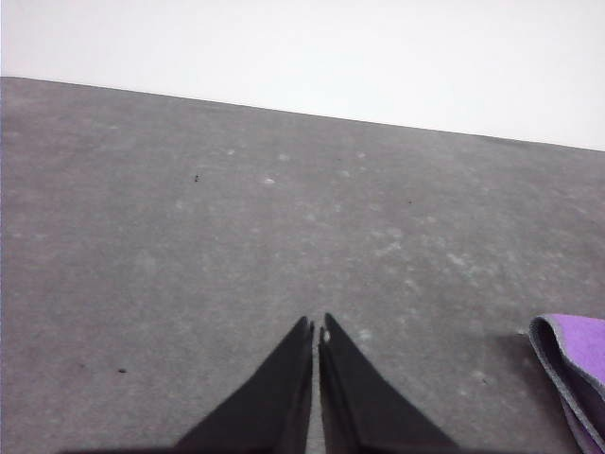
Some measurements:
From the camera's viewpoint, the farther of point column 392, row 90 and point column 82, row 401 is point column 392, row 90.
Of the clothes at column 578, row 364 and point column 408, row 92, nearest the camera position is the clothes at column 578, row 364.
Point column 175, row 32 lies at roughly 63.9 centimetres from the camera.
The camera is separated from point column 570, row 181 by 63.3 centimetres.
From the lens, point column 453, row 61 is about 69.0 centimetres away.
